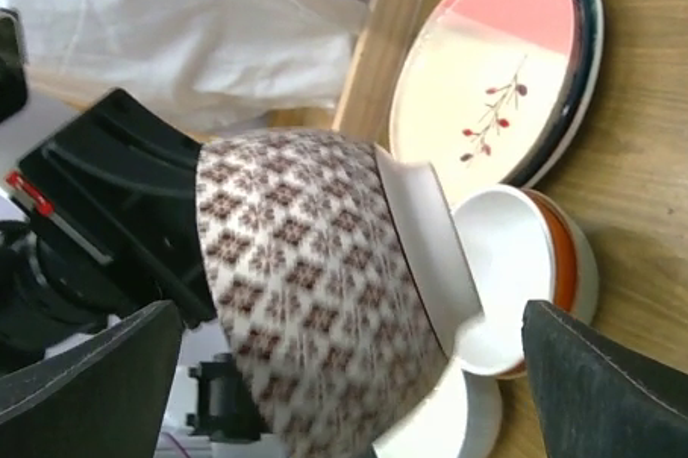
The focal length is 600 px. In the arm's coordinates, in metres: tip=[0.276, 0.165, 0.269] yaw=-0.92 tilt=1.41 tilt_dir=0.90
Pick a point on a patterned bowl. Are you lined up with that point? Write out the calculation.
Patterned bowl: pixel (337, 352)
Spot straight below the gripper: (352, 314)
Gap right in the picture ≈ -0.004 m
Gap up in the picture ≈ -0.009 m
Picture right, in the arm's axes = (cos(yaw), sin(yaw)) = (cos(-0.92), sin(-0.92)) = (0.606, -0.796)
Picture up, in the arm's axes = (-sin(yaw), cos(yaw)) = (0.796, 0.606)
Move = gap right · picture right + gap up · picture up = -0.004 · (0.606, -0.796) + (-0.009) · (0.796, 0.606) = (-0.010, -0.002) m
New position = tip + move = (0.276, 0.165) + (-0.010, -0.002) = (0.266, 0.163) m
Length of the move = √((-0.010)² + (-0.002)²) = 0.010 m
Lined up (within 0.02 m)? 0.010 < 0.02, so yes
